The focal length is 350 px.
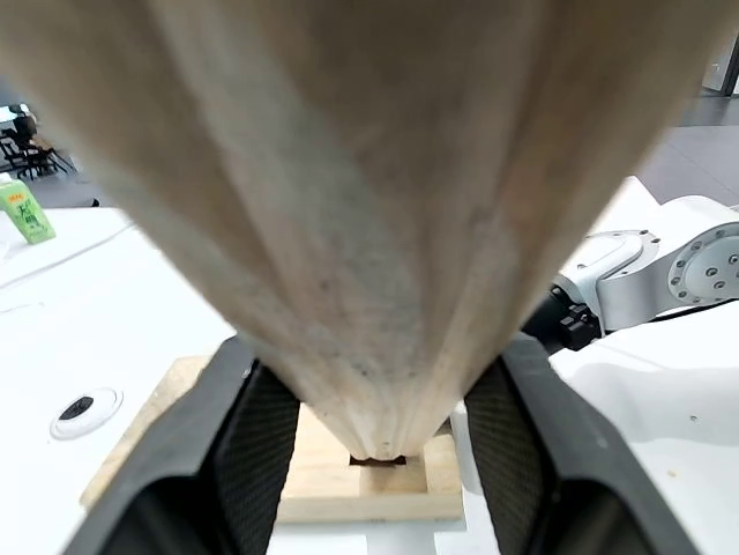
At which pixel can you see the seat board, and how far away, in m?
[371,488], 0.201 m

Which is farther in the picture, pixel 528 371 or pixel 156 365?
pixel 156 365

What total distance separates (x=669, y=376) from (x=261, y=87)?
338mm

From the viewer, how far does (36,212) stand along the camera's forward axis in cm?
72.3

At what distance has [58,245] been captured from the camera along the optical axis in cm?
68.3

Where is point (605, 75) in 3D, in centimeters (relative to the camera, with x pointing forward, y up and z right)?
(3.6, 2.3, 2.3)

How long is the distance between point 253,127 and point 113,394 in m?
0.379

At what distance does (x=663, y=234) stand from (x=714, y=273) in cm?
3.5

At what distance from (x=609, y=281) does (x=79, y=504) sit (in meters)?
0.378

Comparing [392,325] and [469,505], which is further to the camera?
[469,505]

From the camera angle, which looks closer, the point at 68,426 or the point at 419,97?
the point at 419,97

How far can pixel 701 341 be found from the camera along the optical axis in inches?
11.42

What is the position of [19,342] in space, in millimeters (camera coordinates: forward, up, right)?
(421, -49, -434)

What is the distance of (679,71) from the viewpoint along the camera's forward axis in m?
0.035

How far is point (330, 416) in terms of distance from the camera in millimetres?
86

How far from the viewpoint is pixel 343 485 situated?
20.5 cm

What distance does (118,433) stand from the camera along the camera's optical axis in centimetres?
28.8

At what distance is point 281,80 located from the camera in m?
0.036
